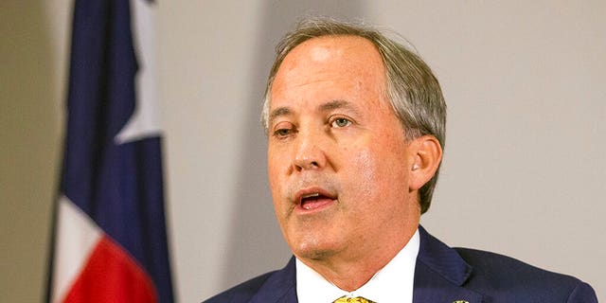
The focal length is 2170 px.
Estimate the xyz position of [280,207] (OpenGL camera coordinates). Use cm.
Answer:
(-5, -13, -488)

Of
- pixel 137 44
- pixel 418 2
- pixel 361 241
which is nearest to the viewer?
pixel 361 241

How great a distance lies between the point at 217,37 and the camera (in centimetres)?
736

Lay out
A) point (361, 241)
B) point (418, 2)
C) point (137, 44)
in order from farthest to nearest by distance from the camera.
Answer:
1. point (418, 2)
2. point (137, 44)
3. point (361, 241)

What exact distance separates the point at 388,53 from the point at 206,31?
2284mm

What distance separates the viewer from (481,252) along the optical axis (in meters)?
5.23

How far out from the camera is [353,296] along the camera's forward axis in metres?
4.92

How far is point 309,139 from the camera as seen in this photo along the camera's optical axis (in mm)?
4809

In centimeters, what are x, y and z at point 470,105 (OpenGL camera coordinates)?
(54, 15, -698)

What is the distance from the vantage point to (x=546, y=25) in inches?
273

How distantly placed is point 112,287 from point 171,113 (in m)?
1.70

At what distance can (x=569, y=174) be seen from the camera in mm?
6801

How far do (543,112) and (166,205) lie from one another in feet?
4.63

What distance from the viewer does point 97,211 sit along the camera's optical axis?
579cm

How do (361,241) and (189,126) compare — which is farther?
(189,126)

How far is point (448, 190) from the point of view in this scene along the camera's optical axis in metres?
6.97

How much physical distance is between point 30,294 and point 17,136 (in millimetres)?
535

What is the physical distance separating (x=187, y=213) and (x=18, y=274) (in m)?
0.60

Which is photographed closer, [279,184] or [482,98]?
[279,184]

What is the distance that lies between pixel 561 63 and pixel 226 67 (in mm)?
1169

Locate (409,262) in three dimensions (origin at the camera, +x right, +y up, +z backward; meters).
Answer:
(0.25, -0.26, -5.05)

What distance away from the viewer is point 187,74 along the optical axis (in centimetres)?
736
